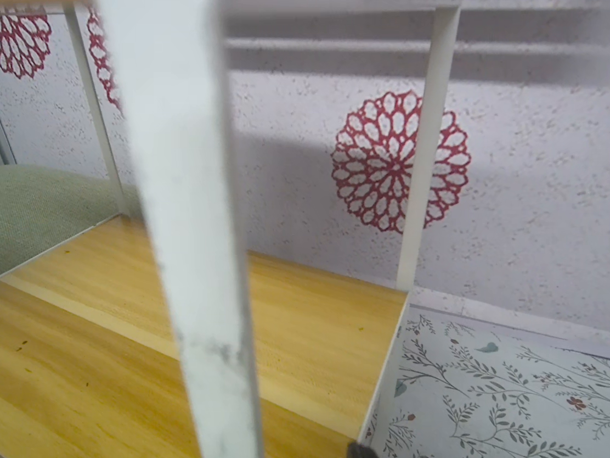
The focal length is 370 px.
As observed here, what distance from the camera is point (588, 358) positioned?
0.43 m

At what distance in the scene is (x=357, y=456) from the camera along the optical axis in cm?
8.6

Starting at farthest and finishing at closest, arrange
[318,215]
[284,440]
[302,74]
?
1. [318,215]
2. [302,74]
3. [284,440]

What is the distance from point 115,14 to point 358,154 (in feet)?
1.54

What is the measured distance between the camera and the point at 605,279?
0.45 meters

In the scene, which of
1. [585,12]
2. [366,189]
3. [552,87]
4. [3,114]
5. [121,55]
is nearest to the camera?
[121,55]

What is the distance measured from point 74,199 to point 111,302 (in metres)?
0.30

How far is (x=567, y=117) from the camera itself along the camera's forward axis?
0.40 m

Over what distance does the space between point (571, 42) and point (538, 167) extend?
0.12m

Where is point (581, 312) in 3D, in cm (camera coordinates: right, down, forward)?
(34.6, 10.0, 47.1)

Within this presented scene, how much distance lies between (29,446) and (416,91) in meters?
0.45

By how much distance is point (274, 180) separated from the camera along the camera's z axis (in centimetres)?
54.8

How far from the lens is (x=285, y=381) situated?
0.637ft

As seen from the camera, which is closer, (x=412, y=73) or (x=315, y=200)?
(x=412, y=73)

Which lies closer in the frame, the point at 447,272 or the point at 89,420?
the point at 89,420

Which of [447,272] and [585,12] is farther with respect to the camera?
[447,272]

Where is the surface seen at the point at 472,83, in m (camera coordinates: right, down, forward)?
(0.180, -0.145, 0.419)

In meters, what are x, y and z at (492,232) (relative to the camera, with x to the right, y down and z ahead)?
(0.234, 0.006, 0.472)

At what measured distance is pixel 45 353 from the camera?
0.687 ft

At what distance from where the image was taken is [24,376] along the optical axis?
19.4 centimetres

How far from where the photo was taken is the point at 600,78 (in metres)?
0.38

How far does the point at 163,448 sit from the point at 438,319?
1.310 feet

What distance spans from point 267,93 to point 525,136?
0.31 meters
